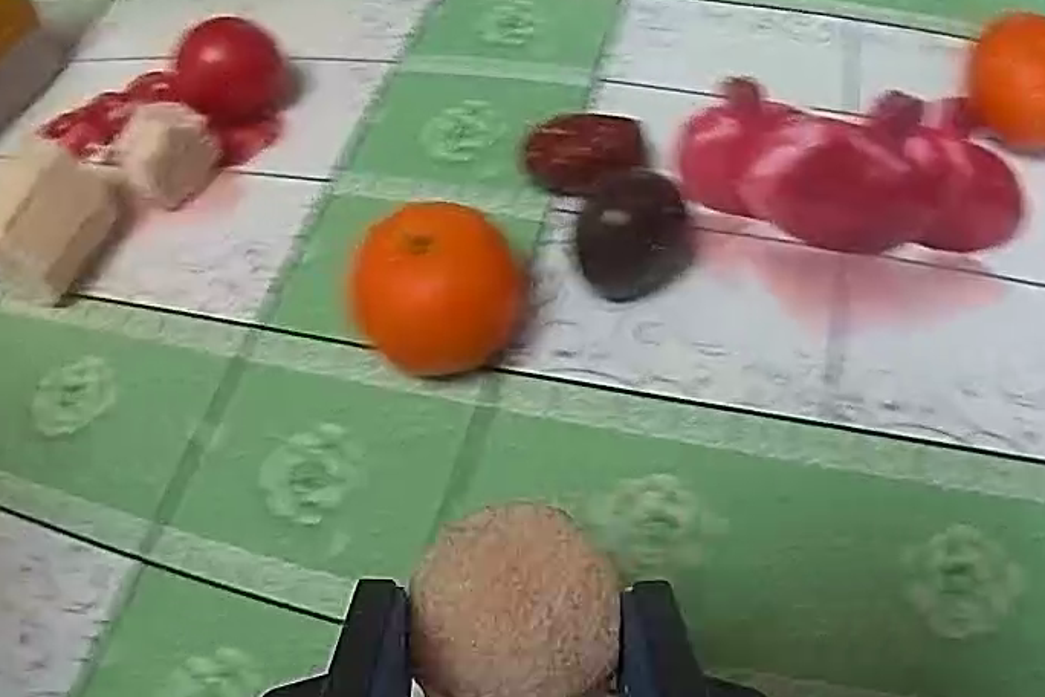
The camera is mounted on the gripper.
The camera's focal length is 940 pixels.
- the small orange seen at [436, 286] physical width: 3.5 cm
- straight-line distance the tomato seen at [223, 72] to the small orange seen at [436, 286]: 10.8 cm
